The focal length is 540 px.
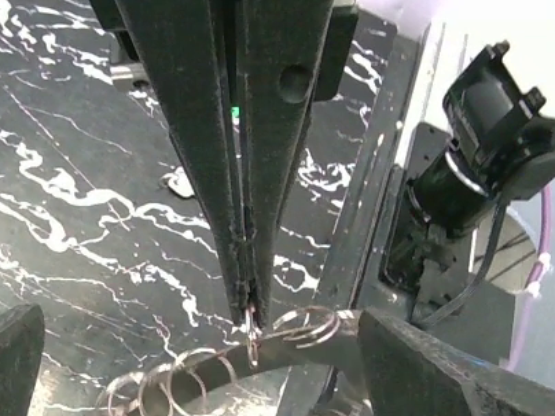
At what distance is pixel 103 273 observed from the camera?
347 mm

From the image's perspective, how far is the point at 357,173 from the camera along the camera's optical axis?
492mm

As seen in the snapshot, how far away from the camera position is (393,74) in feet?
1.990

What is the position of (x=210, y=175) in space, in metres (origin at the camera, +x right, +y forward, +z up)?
(-0.018, 0.145, 0.009)

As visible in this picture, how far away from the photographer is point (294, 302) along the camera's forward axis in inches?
15.32

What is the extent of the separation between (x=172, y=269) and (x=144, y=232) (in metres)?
0.035

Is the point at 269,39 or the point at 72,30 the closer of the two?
the point at 269,39

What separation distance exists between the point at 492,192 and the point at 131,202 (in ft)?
0.868

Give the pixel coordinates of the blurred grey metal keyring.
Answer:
(191, 404)

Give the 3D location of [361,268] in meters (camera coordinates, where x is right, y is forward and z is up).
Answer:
(0.065, 0.433, -0.048)

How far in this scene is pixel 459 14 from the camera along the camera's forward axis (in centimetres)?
67.0

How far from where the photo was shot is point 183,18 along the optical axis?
0.389ft

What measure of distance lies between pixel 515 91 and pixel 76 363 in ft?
1.062

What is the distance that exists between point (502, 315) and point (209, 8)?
40.9 cm

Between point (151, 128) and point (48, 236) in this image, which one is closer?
point (48, 236)

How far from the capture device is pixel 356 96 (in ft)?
1.817

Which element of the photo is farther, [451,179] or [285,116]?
[451,179]

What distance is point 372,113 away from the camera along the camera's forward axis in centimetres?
55.2
